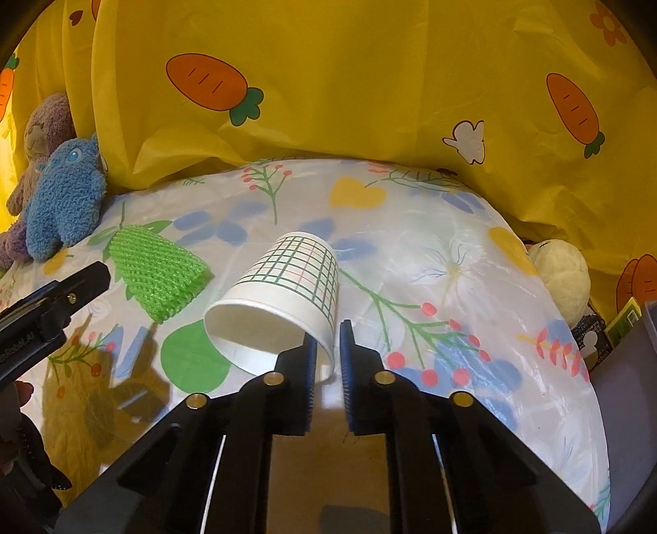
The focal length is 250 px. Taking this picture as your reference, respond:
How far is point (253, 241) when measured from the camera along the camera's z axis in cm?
23.2

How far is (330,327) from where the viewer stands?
118 mm

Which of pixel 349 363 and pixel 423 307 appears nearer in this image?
pixel 349 363

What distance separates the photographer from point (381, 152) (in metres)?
0.288

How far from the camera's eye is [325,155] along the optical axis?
316 mm

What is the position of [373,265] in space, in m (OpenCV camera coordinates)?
(0.038, -0.003, 0.203)

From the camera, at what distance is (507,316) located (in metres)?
0.164

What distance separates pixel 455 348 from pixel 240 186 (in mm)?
286

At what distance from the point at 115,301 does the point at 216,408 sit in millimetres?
194

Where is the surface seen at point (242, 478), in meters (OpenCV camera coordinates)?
(-0.019, 0.048, 0.041)

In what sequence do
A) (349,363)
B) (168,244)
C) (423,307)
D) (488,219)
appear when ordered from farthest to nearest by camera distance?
(488,219) > (168,244) > (423,307) > (349,363)

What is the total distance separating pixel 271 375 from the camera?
79 millimetres

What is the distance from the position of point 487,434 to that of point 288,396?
0.064 metres

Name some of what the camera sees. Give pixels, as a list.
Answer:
- grey bin [628, 403]
- cream plush ball [563, 279]

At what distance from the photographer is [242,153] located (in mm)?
338

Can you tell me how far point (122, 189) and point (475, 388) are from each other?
0.493 m

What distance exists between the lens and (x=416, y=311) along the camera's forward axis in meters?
0.172

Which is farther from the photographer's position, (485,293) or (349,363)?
(485,293)
